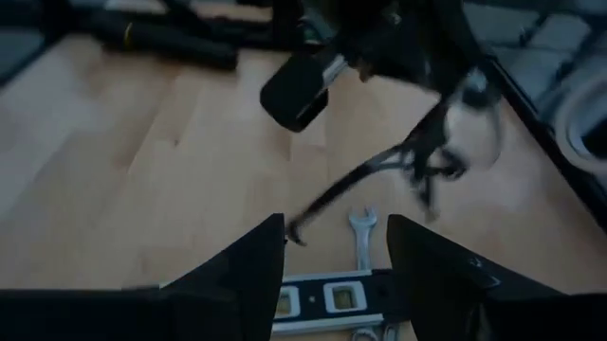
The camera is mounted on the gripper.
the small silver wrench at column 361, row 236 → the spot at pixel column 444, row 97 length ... 15.7 cm
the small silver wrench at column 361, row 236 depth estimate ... 29.7 cm
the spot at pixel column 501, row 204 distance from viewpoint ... 34.4 cm
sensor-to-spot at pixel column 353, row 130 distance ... 40.5 cm
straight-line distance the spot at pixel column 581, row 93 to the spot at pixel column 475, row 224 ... 16.8 cm
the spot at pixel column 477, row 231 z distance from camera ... 31.5 cm
